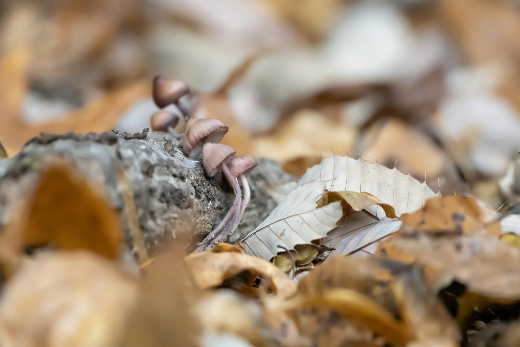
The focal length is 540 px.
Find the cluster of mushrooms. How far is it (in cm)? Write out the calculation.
Pixel: (204, 149)
Endpoints: (158, 76), (239, 221)
Size in the image = sqrt((239 - 158)**2 + (221 - 76)**2) = 166 px
Physical size ~ 6.8 cm
Distance = focal length * physical size / size in the image = 540 * 6.8 / 166 = 22.1 cm
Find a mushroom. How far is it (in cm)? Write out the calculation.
Pixel: (211, 169)
Endpoints: (220, 144), (223, 238)
Size in the image = sqrt((223 - 220)**2 + (238 - 144)**2) = 94 px
Physical size ~ 3.7 cm
Distance = focal length * physical size / size in the image = 540 * 3.7 / 94 = 21.3 cm
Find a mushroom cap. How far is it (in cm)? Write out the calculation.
Pixel: (202, 132)
Endpoints: (182, 141), (224, 124)
Size in the image = sqrt((224 - 182)**2 + (141 - 124)**2) = 45 px
Physical size ~ 1.8 cm
Distance = focal length * physical size / size in the image = 540 * 1.8 / 45 = 21.6 cm
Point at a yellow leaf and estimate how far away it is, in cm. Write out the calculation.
Pixel: (234, 266)
Endpoints: (186, 262), (295, 282)
Size in the image = sqrt((295 - 186)**2 + (282 - 262)**2) = 111 px
Physical size ~ 3.5 cm
Distance = focal length * physical size / size in the image = 540 * 3.5 / 111 = 17.0 cm
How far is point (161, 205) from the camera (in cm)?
18.5
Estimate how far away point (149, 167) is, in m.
0.186
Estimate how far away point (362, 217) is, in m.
0.201
